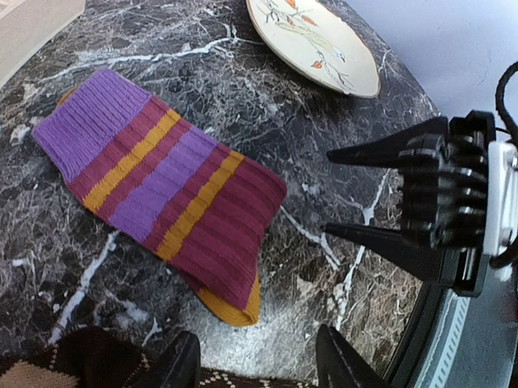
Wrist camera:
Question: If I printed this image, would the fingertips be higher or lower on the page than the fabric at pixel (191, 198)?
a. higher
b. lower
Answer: b

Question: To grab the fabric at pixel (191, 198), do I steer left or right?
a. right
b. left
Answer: b

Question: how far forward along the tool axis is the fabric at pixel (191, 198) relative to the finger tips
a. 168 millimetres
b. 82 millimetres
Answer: b

